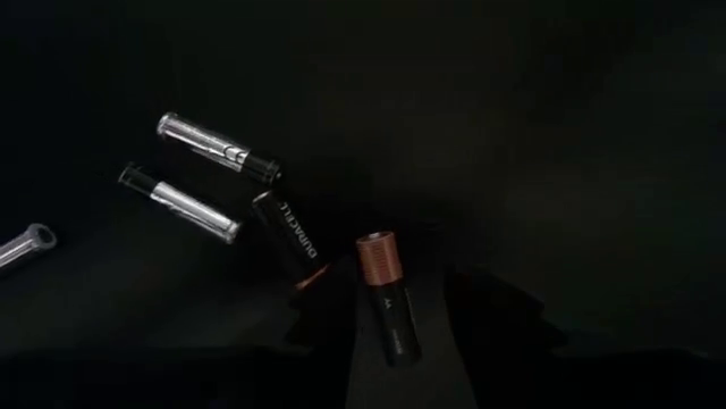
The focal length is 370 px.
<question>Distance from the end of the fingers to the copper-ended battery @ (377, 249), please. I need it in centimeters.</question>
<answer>1.5 centimeters</answer>
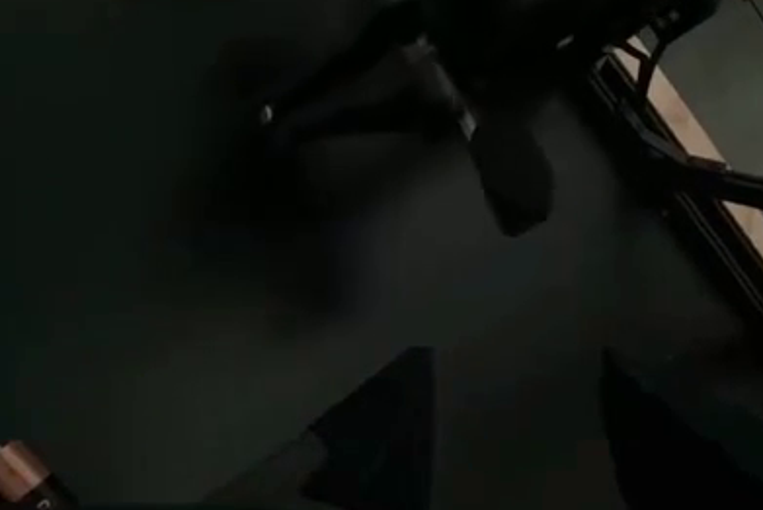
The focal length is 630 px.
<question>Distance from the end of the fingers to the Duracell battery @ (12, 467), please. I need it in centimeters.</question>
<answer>18.3 centimeters</answer>
